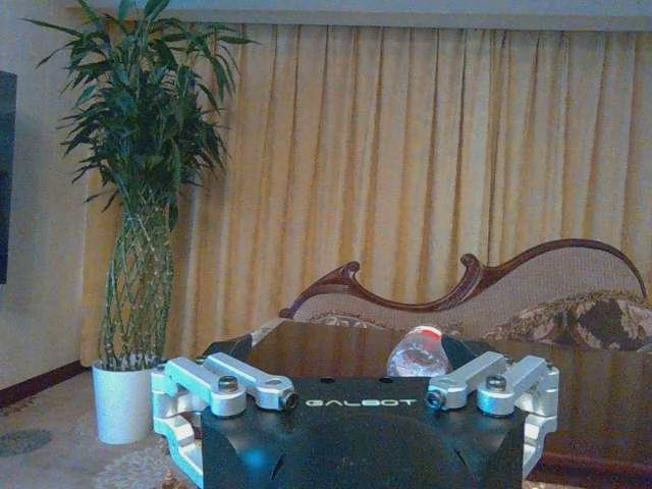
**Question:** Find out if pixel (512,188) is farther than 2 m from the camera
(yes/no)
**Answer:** yes

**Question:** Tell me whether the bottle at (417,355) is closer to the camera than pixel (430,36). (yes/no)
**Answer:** yes

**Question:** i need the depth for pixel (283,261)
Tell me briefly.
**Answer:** The camera sees pixel (283,261) at a depth of 2.58 m.

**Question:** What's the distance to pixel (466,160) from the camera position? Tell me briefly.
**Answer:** From the viewpoint of this photo, pixel (466,160) is 2.43 m away.

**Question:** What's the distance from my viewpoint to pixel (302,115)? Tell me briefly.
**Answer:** Pixel (302,115) lies at roughly 2.56 m from the camera.

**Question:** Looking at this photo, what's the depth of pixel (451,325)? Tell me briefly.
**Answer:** The camera sees pixel (451,325) at a depth of 1.80 m.

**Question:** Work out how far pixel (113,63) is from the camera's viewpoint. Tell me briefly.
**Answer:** Measured from the camera, pixel (113,63) is 1.80 m away.

